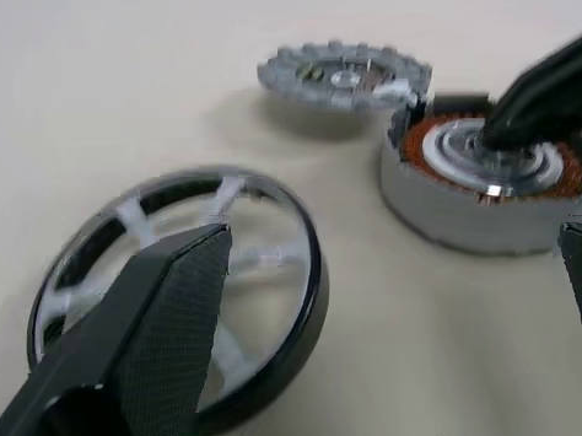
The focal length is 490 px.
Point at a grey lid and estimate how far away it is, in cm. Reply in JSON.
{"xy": [335, 76], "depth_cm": 25.6}
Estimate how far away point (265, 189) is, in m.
0.15
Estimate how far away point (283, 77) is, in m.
0.24
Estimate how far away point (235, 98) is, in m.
0.28
